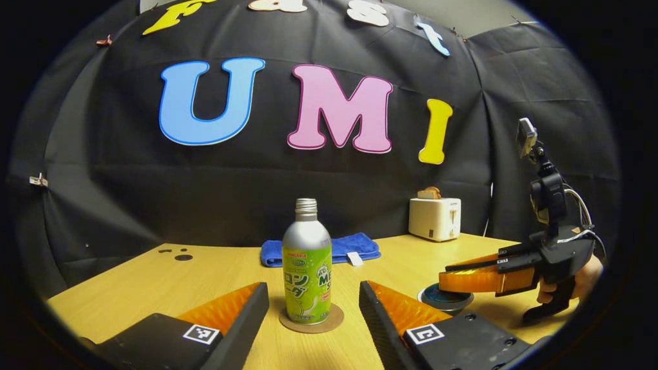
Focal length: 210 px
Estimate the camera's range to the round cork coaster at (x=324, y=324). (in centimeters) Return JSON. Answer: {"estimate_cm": 22.1}
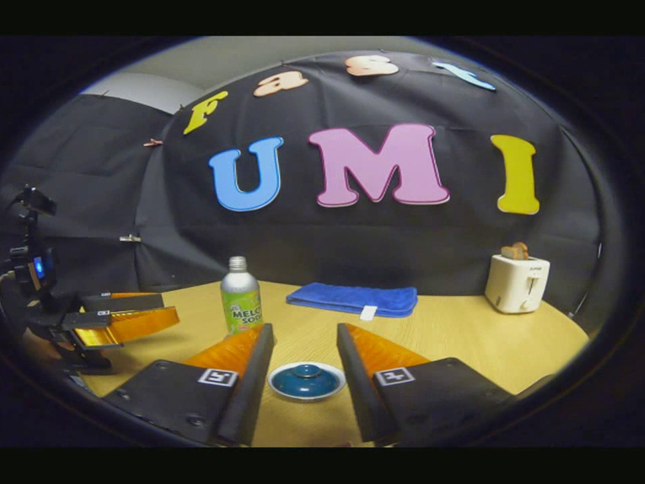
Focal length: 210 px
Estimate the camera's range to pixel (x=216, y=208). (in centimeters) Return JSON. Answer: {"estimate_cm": 72.2}
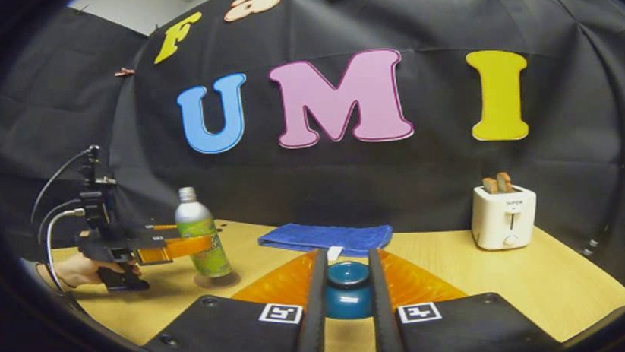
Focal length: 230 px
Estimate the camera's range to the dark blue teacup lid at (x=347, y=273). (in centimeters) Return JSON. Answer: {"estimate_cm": 11.8}
